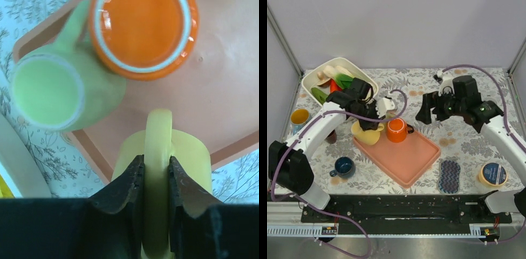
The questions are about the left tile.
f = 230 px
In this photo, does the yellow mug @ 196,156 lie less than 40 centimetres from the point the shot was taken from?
yep
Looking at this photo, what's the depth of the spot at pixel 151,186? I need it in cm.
11.6 centimetres
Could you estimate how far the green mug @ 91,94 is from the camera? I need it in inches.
7.0 inches
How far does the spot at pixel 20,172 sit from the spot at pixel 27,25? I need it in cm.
17.1 centimetres
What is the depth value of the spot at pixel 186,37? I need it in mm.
164 millimetres
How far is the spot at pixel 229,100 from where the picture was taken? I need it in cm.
25.0 centimetres
